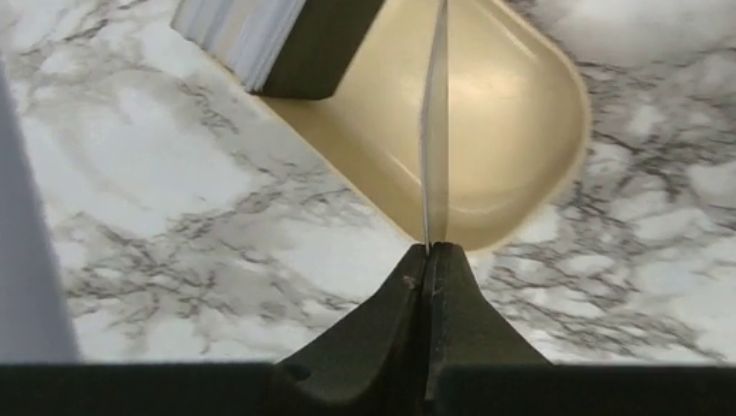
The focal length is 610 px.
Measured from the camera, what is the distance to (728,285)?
25.8 cm

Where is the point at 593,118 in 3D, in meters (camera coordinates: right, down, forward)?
(0.102, -0.040, 0.263)

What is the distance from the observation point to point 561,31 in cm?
26.1

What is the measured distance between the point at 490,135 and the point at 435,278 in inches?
6.88

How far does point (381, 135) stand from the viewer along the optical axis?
30.0 centimetres

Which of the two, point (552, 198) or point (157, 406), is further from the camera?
point (552, 198)

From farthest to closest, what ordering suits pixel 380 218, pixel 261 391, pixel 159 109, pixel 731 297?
1. pixel 159 109
2. pixel 380 218
3. pixel 731 297
4. pixel 261 391

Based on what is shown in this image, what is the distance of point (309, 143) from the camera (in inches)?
10.72

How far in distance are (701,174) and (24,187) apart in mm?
384

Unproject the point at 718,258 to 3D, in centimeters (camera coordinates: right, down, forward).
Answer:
(15.8, 2.3, 25.7)

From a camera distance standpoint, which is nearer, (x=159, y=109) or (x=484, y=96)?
(x=484, y=96)

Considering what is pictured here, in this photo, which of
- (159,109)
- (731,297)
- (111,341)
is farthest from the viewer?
(111,341)

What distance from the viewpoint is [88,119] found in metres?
0.368

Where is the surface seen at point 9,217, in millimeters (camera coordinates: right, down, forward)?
(-218, 5, 413)

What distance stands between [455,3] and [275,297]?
18.4cm

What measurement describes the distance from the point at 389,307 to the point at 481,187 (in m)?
0.193

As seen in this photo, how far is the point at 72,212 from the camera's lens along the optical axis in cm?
38.7

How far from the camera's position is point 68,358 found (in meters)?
0.423

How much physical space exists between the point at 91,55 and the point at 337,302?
19.1 cm

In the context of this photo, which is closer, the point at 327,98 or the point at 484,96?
the point at 484,96

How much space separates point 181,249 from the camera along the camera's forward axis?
36.5cm

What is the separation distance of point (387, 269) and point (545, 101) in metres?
0.118

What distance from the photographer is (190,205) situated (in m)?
0.356
